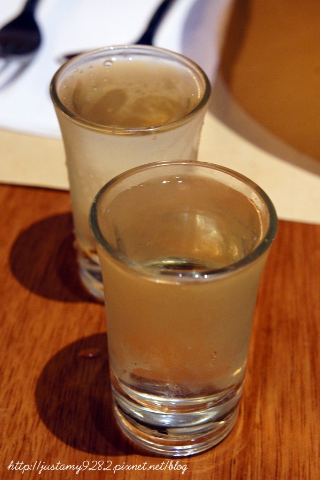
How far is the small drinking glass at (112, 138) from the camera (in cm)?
31.9
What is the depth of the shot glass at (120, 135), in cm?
31.9
